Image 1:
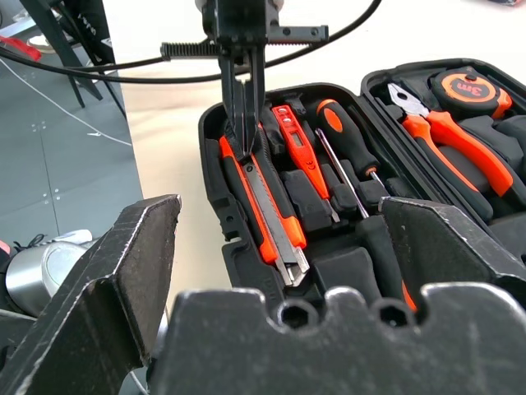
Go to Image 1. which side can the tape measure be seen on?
Right.
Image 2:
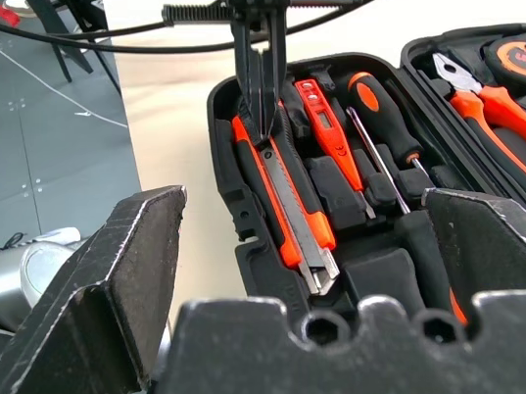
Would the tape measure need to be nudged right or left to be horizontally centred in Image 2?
Left.
